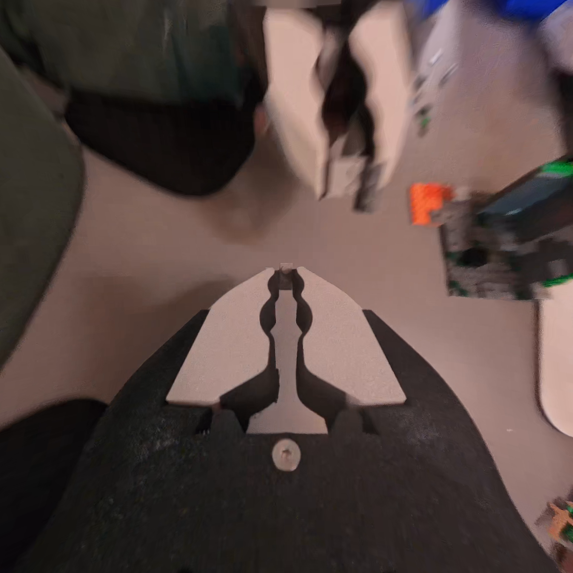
<question>need distance the dark grey assembly located at (369, 186) to the small grey brick located at (285, 278)
A rough figure will do.</question>
<answer>7 centimetres</answer>
<question>Please determine how far apart the spot at pixel (53, 280) and the spot at pixel (166, 371) are. A rough figure will do.</question>
<answer>23 centimetres</answer>
<question>Of the small grey brick located at (285, 278) and the dark grey assembly located at (369, 186), which one is farther from the camera?</question>
<answer>The small grey brick</answer>
<question>How far off is the spot at pixel (320, 470) from whoever took this picture? A rough figure will do.</question>
<answer>5 centimetres</answer>
<question>With the spot at pixel (268, 384) as zero, what's the depth of the spot at pixel (69, 46)? A rough figure will do.</question>
<answer>15 centimetres</answer>
